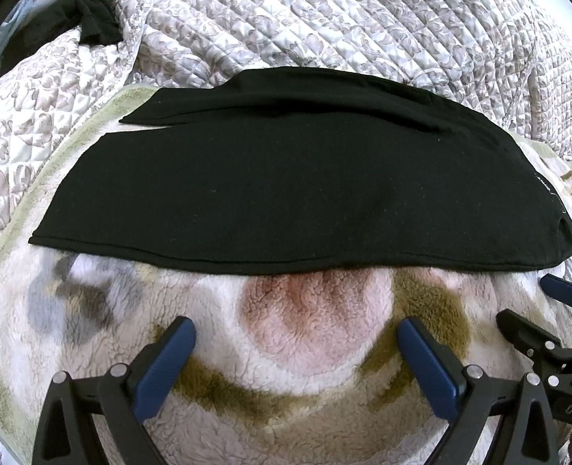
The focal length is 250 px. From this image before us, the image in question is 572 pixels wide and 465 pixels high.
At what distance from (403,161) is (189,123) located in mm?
213

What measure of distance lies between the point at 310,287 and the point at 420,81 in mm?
418

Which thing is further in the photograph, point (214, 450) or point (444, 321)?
point (444, 321)

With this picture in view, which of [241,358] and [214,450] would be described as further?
[241,358]

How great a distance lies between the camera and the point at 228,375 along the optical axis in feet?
0.29

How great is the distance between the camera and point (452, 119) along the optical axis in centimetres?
28.4

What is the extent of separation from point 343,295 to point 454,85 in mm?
466

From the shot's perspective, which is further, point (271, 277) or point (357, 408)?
point (271, 277)

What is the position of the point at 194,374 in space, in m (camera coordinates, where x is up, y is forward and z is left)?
(-0.061, 0.089, 0.041)

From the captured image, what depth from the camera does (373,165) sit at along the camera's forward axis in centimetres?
17.9

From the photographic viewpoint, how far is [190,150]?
0.19 meters

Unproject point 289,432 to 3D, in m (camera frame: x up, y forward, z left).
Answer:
(-0.080, 0.075, 0.000)

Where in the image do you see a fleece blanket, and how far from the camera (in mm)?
(310, 352), 98 mm

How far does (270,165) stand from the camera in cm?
17.5

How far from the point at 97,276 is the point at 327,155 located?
0.18m

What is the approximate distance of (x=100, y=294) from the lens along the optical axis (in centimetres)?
10.3

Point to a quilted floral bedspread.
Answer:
(338, 24)

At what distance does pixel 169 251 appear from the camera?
128mm

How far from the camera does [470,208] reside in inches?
6.17
